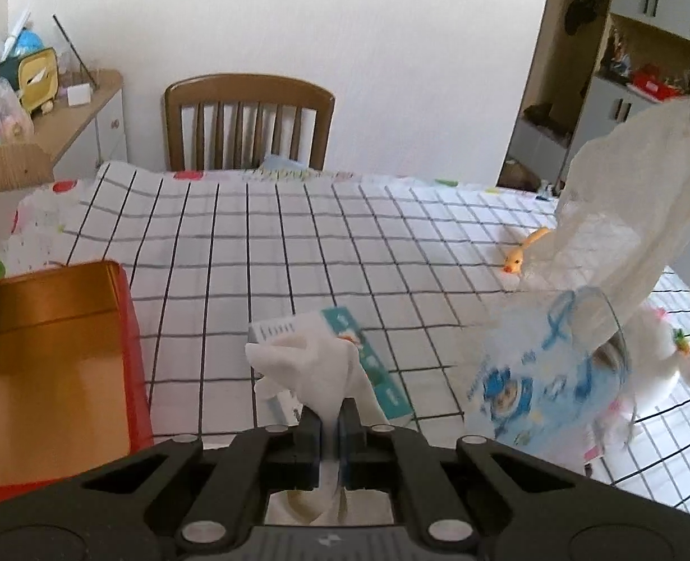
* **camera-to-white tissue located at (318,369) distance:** 14 cm
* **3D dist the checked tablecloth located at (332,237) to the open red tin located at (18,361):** 34 cm
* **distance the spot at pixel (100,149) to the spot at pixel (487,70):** 116 cm
